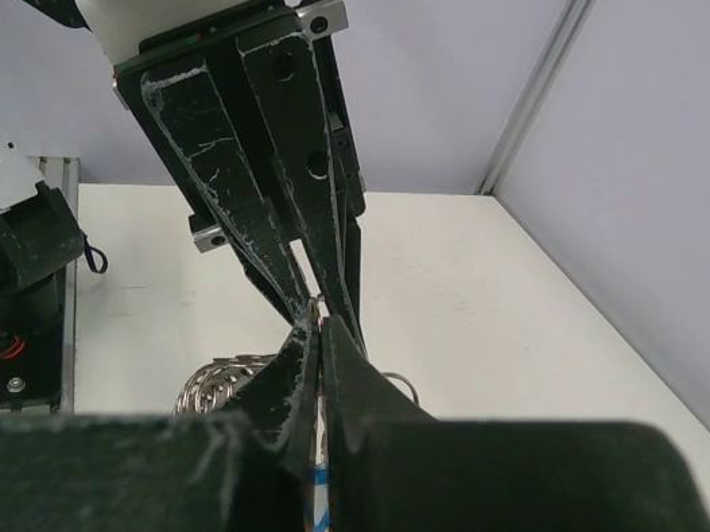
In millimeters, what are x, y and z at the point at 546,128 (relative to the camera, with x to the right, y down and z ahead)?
(322, -232, 900)

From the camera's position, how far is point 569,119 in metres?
0.86

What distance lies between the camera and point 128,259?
59.9cm

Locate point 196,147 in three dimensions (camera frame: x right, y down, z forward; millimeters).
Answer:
(-50, -37, 161)

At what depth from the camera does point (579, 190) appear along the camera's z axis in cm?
84.3

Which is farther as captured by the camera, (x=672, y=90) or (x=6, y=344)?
(x=672, y=90)

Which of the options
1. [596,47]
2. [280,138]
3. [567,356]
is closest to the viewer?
[280,138]

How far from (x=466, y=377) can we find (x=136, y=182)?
0.55m

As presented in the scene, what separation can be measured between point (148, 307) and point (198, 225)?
1.205 feet

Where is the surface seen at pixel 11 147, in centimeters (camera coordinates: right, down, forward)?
(-27.9, -9.6, 40.8)

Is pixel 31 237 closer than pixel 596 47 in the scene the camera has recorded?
Yes

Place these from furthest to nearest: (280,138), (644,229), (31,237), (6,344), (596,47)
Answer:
(596,47), (644,229), (6,344), (31,237), (280,138)

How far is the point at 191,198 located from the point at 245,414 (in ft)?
0.48

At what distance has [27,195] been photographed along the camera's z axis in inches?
16.18

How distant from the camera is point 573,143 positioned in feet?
2.80

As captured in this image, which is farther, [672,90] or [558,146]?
[558,146]

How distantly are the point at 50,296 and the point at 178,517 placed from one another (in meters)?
0.52

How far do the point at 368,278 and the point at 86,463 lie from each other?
2.190 ft

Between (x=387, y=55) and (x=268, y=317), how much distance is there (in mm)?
446

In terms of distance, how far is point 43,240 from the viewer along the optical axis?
419mm

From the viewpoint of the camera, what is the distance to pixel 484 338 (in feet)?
2.20

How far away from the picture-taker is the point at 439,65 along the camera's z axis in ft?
2.72

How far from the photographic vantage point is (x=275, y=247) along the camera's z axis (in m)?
0.18
